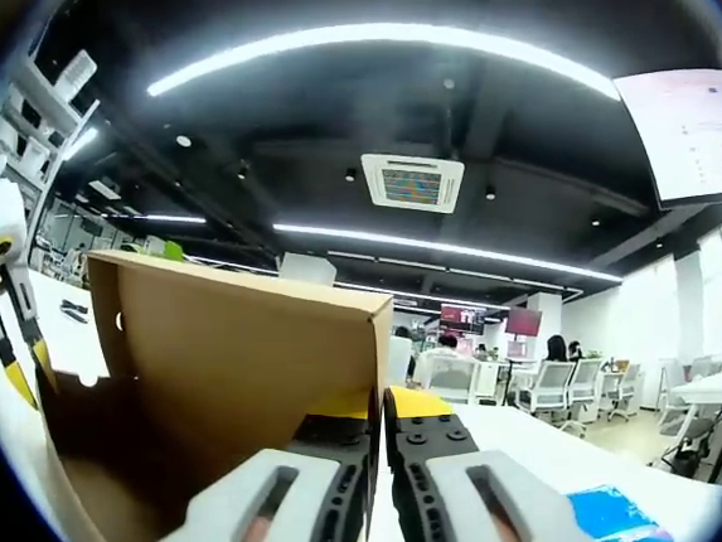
> More than 20 cm between the camera and the cardboard wall at x=237, y=352?
[A] No [B] Yes
A
> Judging by depth only, is the point at x=363, y=380 nearer to the viewer than the point at x=237, y=261?
[A] No [B] Yes
B
> farther from camera: the point at x=447, y=353 than the point at x=378, y=226?
[A] Yes [B] No
B
> I need to know: is the point at x=552, y=131 over 400 cm from the camera?
[A] No [B] Yes
A
